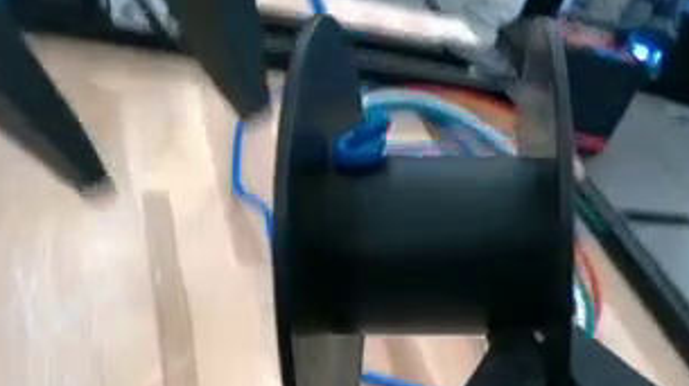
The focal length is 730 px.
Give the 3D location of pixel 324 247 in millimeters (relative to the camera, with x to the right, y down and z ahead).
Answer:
(-3, 9, 121)

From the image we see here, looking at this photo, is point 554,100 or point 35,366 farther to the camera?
point 35,366

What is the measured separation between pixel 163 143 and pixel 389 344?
0.20 meters

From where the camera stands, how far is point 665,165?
2600 mm

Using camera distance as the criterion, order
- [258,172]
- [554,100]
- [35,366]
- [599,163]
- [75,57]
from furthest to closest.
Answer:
1. [599,163]
2. [75,57]
3. [258,172]
4. [35,366]
5. [554,100]

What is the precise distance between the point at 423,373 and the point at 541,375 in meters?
0.31

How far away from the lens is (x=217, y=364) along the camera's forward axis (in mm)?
351

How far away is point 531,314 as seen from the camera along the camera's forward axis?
11.9cm

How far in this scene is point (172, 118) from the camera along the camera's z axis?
0.51m

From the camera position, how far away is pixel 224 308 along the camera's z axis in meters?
0.38

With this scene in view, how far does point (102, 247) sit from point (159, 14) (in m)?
0.24

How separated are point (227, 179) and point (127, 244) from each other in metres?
0.09

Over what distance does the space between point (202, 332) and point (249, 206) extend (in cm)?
10.7

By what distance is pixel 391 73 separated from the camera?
62.1cm

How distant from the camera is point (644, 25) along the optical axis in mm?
3262

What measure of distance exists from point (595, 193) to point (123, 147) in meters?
0.34

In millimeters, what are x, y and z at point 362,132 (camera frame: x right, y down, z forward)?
(4, -11, 130)

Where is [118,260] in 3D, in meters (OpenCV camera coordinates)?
(-0.110, 0.035, 0.389)

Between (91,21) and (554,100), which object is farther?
(91,21)

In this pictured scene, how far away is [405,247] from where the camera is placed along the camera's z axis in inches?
4.69

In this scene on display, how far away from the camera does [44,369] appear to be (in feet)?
1.07

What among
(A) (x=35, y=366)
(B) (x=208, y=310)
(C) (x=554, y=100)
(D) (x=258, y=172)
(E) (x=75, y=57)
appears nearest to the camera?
(C) (x=554, y=100)
